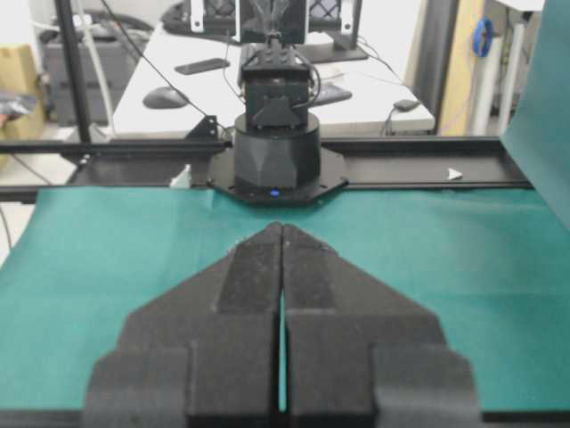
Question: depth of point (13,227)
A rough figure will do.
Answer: 78 centimetres

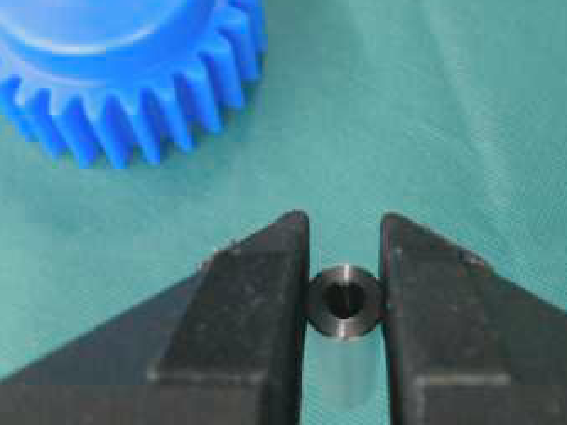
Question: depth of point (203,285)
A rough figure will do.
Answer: 12 centimetres

